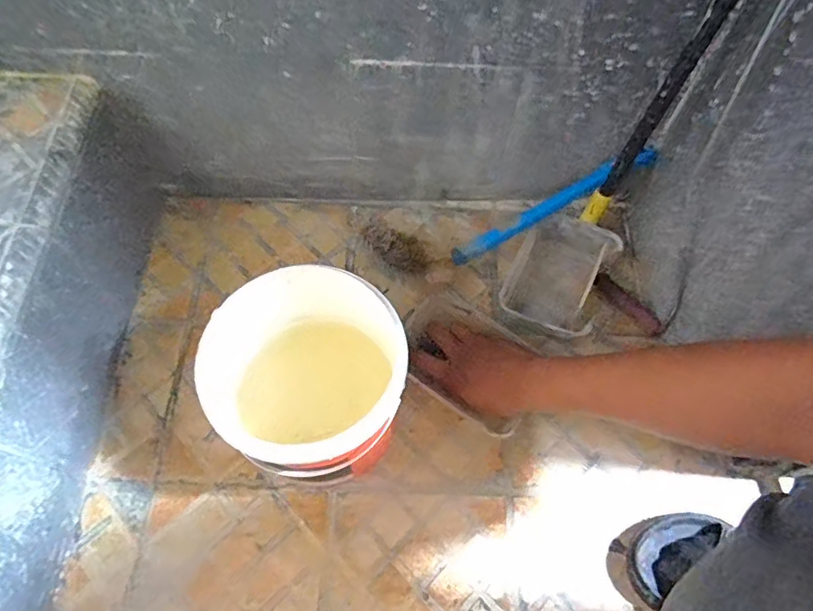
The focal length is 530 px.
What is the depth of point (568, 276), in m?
0.68
